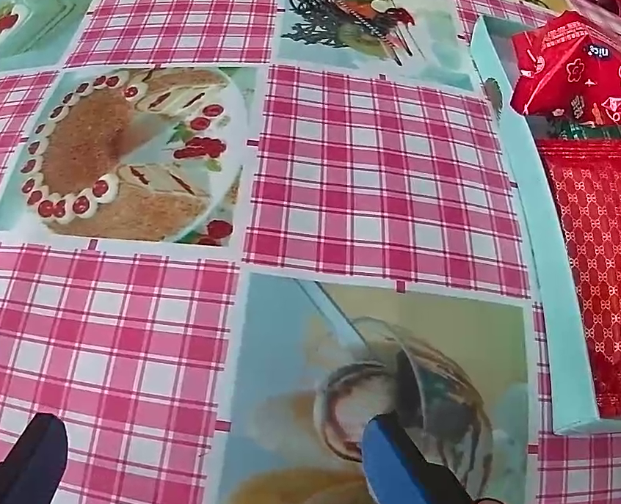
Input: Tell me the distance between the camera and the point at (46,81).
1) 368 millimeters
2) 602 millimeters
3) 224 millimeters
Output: 3) 224 millimeters
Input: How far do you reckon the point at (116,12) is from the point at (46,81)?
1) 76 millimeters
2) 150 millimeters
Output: 1) 76 millimeters
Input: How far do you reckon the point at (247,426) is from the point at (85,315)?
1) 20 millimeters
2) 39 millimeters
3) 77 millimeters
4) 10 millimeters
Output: 3) 77 millimeters
